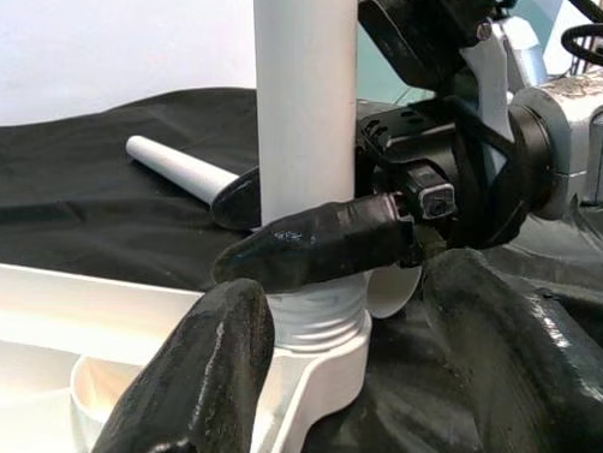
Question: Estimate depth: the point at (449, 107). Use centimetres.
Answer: approximately 18.2 centimetres

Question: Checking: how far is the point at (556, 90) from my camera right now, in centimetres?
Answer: approximately 19.4 centimetres

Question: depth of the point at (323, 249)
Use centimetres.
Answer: approximately 16.3 centimetres

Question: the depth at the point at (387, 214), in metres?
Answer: approximately 0.166 metres

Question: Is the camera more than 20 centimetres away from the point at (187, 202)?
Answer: yes

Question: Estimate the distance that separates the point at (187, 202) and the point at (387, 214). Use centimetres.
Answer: approximately 25.3 centimetres

